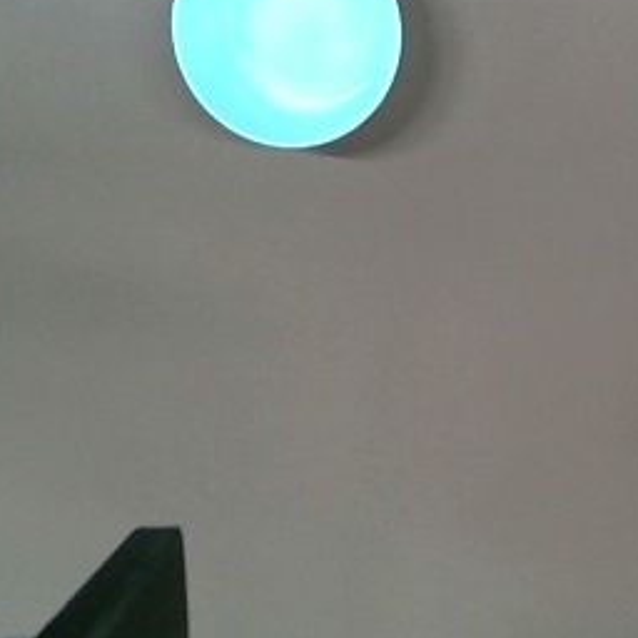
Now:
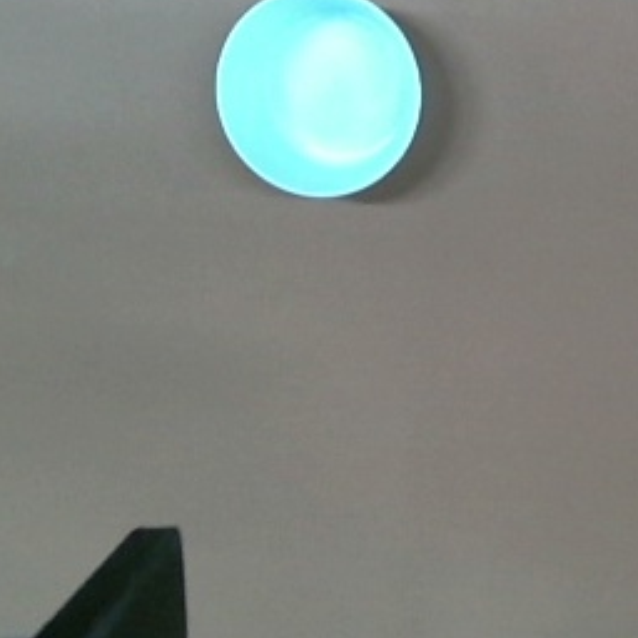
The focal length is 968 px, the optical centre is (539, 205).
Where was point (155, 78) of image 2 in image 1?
[104, 1]
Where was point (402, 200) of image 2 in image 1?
[373, 155]
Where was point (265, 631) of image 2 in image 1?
[197, 604]
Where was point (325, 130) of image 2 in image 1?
[291, 73]
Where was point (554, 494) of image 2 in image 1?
[516, 478]
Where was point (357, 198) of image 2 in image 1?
[325, 150]
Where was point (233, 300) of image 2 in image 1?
[179, 251]
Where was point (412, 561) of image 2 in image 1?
[359, 539]
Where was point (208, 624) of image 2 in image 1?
hidden
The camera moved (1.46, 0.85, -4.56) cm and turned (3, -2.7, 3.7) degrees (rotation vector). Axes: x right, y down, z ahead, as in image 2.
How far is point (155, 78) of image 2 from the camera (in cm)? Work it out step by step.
Same point in image 1: (104, 1)
Lens distortion: small
Corrected for the turn = (104, 1) rotated by (-3, 2.7, -3.7) degrees = (151, 83)
Disparity in y = 83 - 78 = 5 px, too small to triangulate
Depth ~ 59.6 cm
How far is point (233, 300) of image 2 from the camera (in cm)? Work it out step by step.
Same point in image 1: (179, 251)
Lens distortion: small
Corrected for the turn = (179, 251) rotated by (-3, 2.7, -3.7) degrees = (234, 322)
Disparity in y = 322 - 300 = 22 px
Pixels from centre = 322 - 205 = 117 px
Depth = (focal length * move down - pixels from centre * move ahead) / disparity = (968 * 0.85 - 117 * (-4.56)) / 22 = (822.8 - (-533.52)) / 22 = 1356.32 / 22 = 61.7 cm
